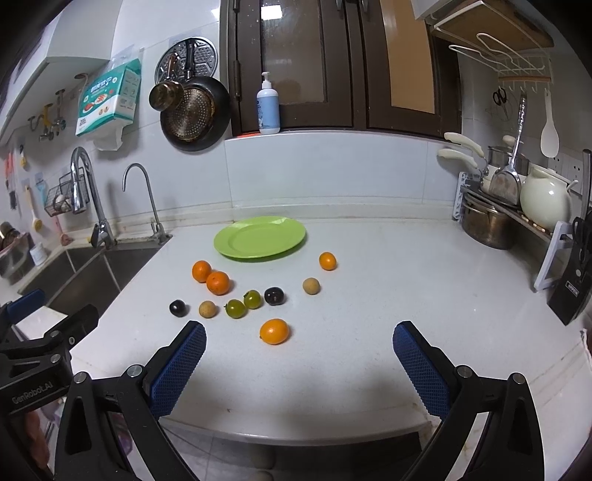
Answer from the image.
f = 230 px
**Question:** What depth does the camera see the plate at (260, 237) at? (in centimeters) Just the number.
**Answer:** 55.0

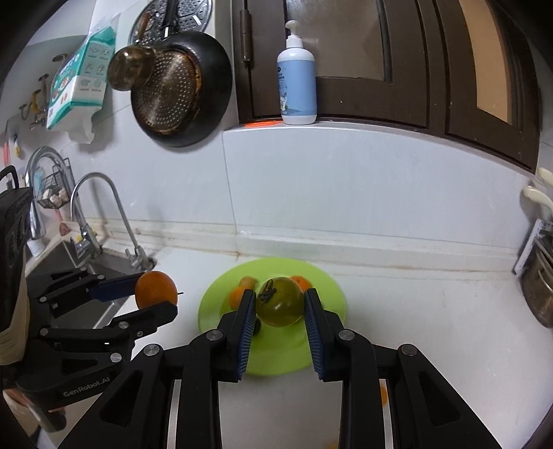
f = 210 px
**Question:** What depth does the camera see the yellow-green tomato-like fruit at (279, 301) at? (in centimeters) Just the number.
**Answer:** 11.1

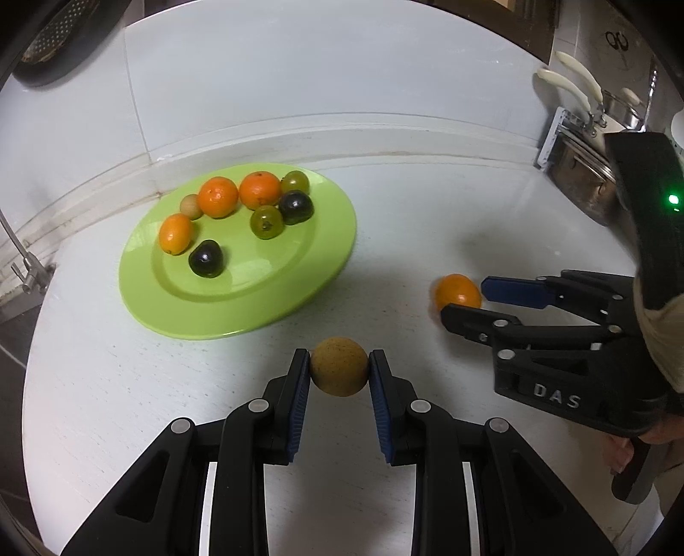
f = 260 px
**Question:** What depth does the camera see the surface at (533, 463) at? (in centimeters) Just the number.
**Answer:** 4.4

